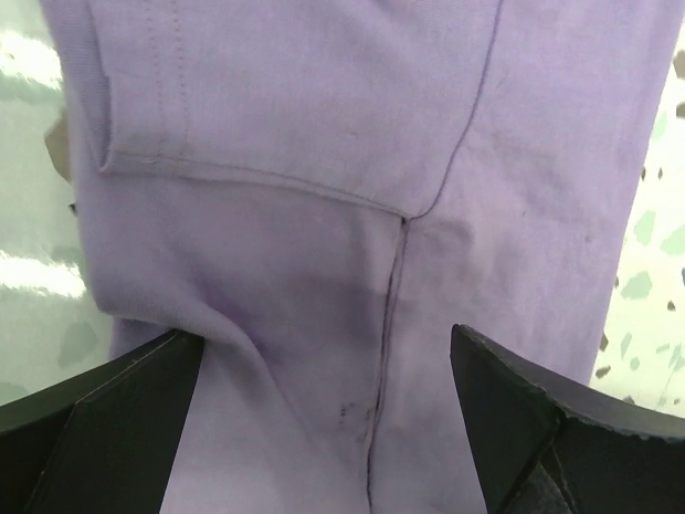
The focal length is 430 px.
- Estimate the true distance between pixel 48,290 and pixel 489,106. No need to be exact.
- About 0.16 m.
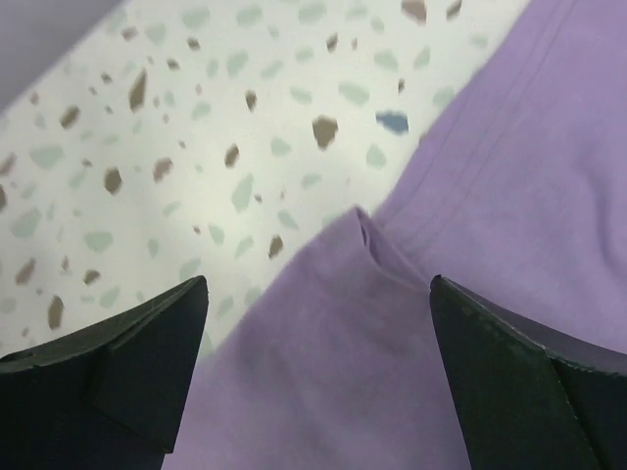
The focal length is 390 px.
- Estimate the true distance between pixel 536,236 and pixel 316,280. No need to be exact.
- About 0.10 m.
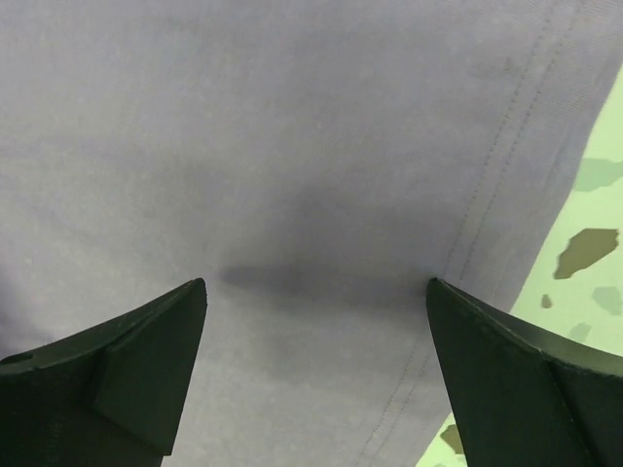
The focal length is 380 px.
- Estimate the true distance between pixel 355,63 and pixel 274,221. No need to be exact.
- About 0.06 m.
